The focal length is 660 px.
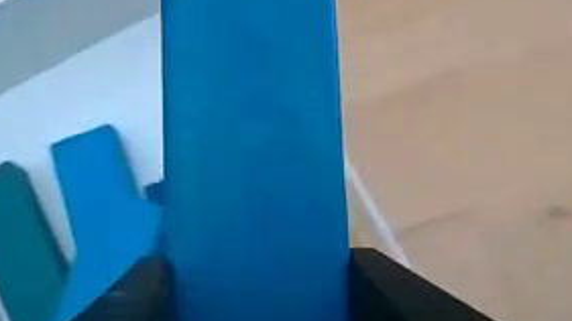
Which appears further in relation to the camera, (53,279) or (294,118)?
(53,279)

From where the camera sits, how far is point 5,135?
0.819 feet

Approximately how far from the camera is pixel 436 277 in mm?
237

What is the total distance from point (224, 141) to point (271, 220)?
0.57 inches

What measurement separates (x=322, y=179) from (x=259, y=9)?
0.029 meters

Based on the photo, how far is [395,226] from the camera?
0.242 metres

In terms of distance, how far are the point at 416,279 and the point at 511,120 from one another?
17.2 cm

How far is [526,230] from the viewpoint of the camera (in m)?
0.242

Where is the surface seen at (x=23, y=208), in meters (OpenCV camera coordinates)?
(-0.095, 0.017, 0.227)

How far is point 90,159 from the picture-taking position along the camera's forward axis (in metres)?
0.229

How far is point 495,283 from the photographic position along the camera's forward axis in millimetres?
237

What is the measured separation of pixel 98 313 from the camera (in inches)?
3.14

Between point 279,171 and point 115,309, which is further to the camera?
point 279,171

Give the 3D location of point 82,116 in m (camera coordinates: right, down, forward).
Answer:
(-0.080, -0.017, 0.252)

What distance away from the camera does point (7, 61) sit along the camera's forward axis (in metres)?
0.240

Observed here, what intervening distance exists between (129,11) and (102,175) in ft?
0.224

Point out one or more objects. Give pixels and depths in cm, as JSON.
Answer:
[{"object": "teal bar", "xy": [13, 246], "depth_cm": 22.3}, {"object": "flat blue bar", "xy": [255, 196], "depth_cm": 10.2}]

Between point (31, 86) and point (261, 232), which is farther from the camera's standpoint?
point (31, 86)
